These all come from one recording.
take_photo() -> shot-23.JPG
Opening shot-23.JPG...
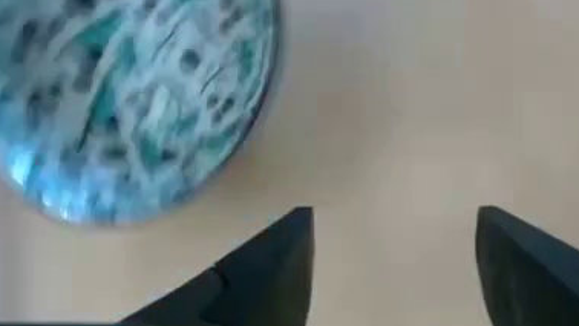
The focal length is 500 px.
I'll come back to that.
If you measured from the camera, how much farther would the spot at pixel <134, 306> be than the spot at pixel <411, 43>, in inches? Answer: 1.5 in.
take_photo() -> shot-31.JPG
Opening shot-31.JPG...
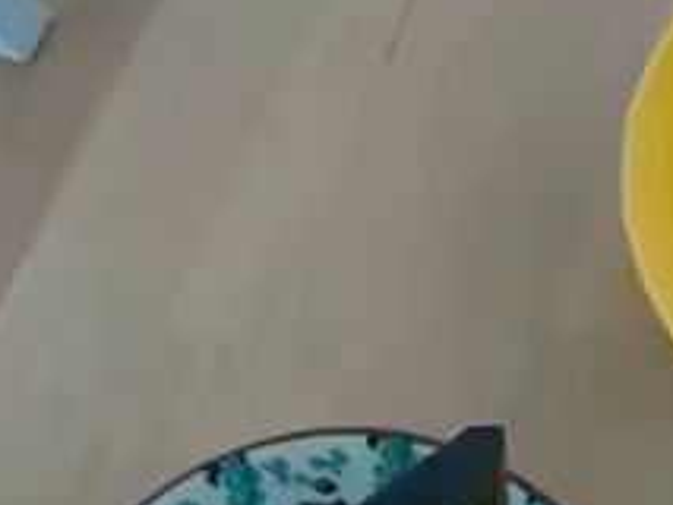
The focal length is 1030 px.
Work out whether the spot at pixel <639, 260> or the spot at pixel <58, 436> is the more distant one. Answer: The spot at pixel <58, 436>.
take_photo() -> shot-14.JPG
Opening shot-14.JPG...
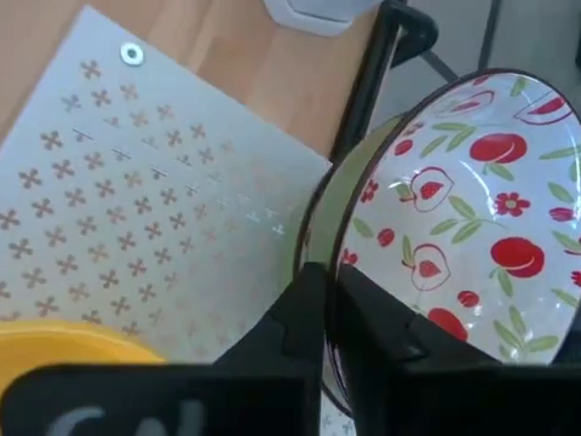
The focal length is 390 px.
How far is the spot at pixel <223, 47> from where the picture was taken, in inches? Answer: 14.2 in.
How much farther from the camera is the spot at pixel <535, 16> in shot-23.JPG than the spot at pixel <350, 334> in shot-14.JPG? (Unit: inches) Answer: 3.6 in.
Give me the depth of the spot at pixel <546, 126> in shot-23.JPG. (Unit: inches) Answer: 6.2 in.
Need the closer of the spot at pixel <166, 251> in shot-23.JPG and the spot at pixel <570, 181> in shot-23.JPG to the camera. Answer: The spot at pixel <570, 181> in shot-23.JPG.
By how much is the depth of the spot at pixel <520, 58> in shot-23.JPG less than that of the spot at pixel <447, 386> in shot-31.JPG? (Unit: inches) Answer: 2.6 in.
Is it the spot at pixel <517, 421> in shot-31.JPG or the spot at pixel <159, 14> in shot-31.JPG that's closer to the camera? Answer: The spot at pixel <517, 421> in shot-31.JPG.
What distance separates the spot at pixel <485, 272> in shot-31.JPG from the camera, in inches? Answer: 9.4 in.
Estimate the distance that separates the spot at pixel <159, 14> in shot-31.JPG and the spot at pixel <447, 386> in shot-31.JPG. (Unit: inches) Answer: 5.4 in.
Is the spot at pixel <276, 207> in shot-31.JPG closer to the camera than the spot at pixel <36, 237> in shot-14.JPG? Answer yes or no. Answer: No.
